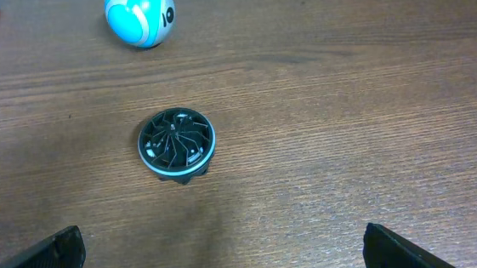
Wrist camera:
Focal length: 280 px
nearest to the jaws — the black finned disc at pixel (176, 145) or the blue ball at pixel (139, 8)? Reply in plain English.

The closer one is the black finned disc.

